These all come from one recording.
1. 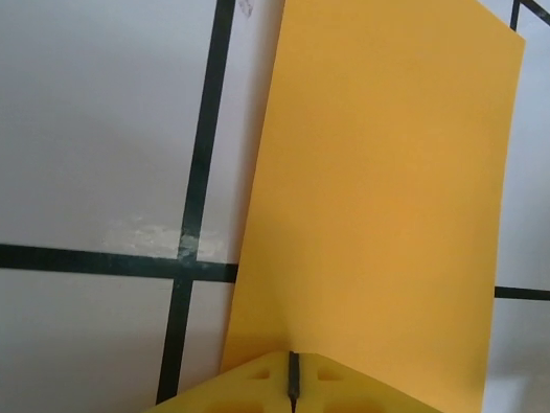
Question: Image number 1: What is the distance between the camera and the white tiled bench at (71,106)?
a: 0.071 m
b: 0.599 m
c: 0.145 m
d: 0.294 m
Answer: a

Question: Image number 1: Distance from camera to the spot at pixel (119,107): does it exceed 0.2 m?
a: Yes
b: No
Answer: b

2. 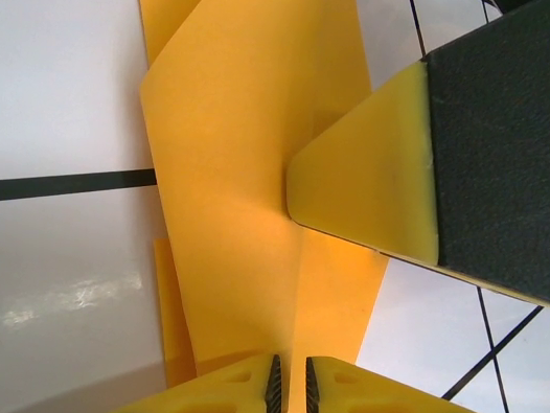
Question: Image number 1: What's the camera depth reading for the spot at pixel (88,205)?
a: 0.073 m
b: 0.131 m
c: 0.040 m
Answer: a

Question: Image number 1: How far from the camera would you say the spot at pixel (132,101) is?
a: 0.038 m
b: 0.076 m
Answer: b

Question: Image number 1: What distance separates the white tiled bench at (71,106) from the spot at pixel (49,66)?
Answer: 0.007 m.

